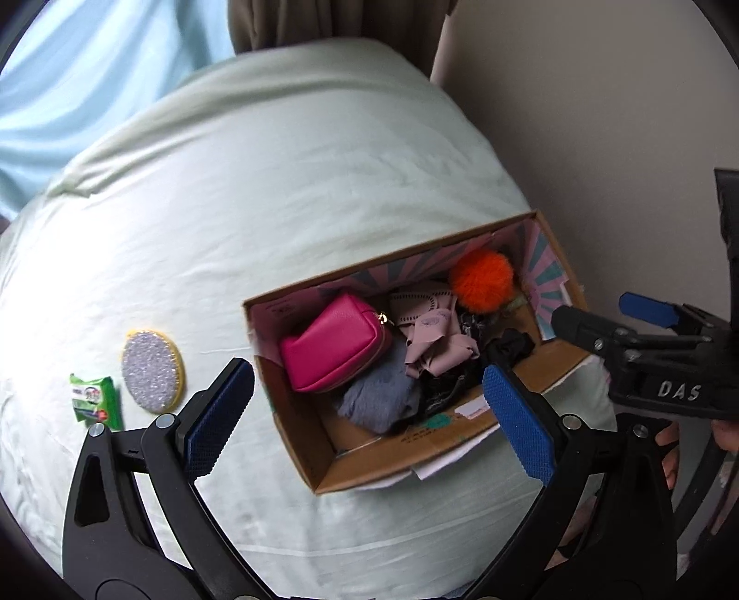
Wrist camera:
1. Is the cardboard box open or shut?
Open
2. Quick one: depth of pixel column 350, row 422, in mm? Reply in plain English.
Around 258 mm.
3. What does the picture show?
A gripper reaches over a pale bed holding a cardboard box of soft items, with a sparkly oval sponge-like object and a small green packet beside it.
4. Check the photo: how much farther is the orange pompom seen at column 481, row 279 than the grey cloth seen at column 379, row 397, in mm? Reply in plain English.
37 mm.
5. Tell me which of the pink cloth seen at column 434, row 333 and the open cardboard box seen at column 370, row 471 is more distant from the lens. Reply in plain English.
It's the pink cloth.
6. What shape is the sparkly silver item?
Oval
